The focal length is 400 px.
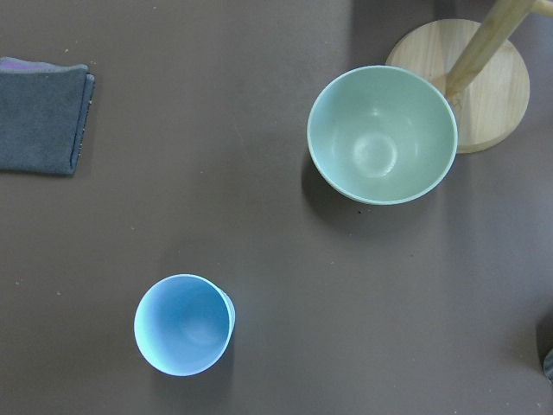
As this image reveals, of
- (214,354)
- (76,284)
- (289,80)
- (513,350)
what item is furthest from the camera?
(289,80)

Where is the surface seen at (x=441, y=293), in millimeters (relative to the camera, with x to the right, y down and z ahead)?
(158, 84, 386)

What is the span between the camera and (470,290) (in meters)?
0.385

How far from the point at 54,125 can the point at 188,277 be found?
9.88 inches

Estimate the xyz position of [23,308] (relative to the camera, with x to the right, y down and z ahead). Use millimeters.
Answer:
(-258, 104, 405)

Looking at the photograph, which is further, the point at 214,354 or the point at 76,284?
the point at 76,284

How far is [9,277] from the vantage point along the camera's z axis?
1.354 feet

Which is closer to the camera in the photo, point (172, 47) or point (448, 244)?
point (448, 244)

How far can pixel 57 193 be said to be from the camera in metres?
0.429

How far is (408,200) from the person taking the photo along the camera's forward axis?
1.141 ft

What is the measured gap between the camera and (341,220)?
406 mm

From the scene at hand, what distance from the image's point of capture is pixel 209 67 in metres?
0.451

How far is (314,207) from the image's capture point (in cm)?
41.1

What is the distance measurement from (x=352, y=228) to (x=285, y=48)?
0.216 m

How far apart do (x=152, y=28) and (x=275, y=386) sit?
0.414 metres

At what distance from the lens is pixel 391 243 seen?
398 millimetres

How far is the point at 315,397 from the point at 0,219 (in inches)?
14.75

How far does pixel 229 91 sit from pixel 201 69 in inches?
1.67

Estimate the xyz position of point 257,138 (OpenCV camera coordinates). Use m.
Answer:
(-0.022, -0.073, 0.430)

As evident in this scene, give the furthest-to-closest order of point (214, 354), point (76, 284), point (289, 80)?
point (289, 80)
point (76, 284)
point (214, 354)

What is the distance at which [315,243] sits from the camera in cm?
40.3

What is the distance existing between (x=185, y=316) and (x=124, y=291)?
0.224 ft

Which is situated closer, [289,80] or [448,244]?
[448,244]
